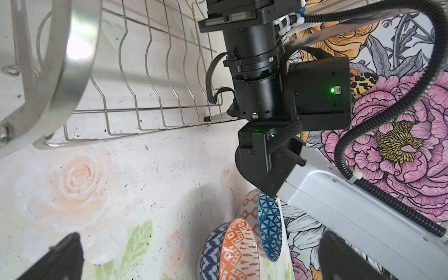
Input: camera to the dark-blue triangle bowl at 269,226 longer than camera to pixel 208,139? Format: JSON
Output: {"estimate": true}
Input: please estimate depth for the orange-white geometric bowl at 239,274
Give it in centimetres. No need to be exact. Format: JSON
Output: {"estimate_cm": 38}
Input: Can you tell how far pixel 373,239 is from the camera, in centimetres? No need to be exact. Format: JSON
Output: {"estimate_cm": 28}
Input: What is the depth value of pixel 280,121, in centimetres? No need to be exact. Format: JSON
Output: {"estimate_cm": 28}
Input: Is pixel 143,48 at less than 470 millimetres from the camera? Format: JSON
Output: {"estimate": true}
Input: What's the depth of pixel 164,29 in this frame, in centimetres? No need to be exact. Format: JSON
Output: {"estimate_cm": 34}
